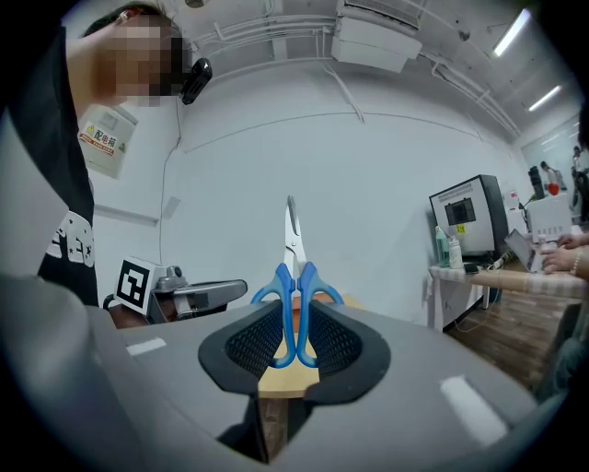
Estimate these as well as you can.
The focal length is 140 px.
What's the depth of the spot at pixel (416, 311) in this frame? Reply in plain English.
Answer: The spot at pixel (416, 311) lies at roughly 77.9 centimeters from the camera.
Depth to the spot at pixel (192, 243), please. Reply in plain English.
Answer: The spot at pixel (192, 243) has a depth from the camera of 91.6 centimeters.
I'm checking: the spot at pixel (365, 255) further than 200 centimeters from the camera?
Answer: No.
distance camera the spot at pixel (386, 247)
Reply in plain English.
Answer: Along the camera's viewing axis, the spot at pixel (386, 247) is 84.7 centimeters out.
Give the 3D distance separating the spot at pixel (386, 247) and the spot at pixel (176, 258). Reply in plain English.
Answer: The 3D distance between the spot at pixel (386, 247) and the spot at pixel (176, 258) comes to 158.7 centimeters.
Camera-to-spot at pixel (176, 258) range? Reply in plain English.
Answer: From where the picture was taken, the spot at pixel (176, 258) is about 91.0 centimeters away.
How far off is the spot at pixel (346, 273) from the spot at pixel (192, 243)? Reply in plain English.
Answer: The direct distance between the spot at pixel (192, 243) and the spot at pixel (346, 273) works out to 112.8 centimeters.
